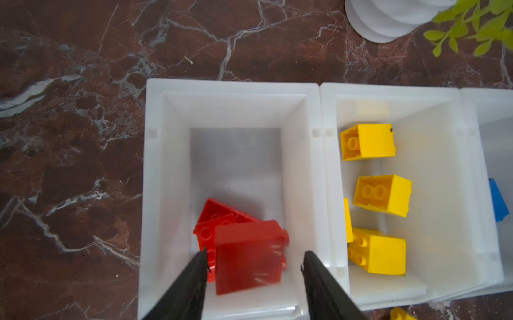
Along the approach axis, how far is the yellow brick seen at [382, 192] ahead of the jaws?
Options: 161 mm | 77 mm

77 mm

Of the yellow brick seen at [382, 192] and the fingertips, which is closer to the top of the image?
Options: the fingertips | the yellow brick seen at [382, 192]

the yellow brick seen at [382, 192]

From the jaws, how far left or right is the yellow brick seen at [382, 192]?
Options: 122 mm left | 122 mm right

122 mm right

